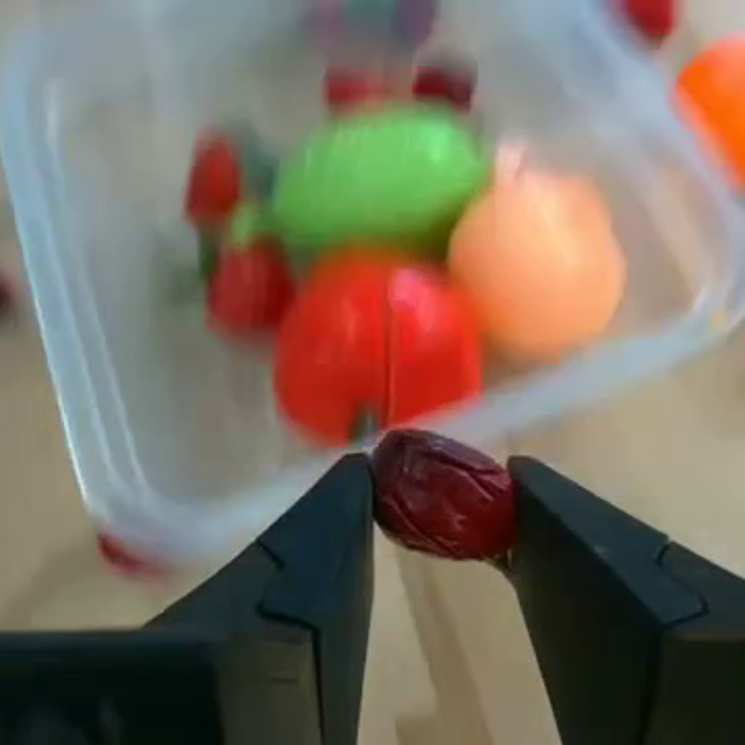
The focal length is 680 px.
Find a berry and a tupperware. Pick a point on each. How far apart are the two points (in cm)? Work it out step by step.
Berry: pixel (214, 193), depth: about 22.2 cm
Tupperware: pixel (135, 73), depth: about 28.2 cm
Offset in the image plane: about 8.3 cm
Depth offset = 28.2 - 22.2 = 6.0 cm
Straight-line distance = sqrt(offset in the image plane^2 + depth offset^2) = sqrt(8.3^2 + 6.0^2) = 10.2 cm
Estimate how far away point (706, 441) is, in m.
0.212
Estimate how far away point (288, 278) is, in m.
0.210
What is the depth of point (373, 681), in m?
0.192
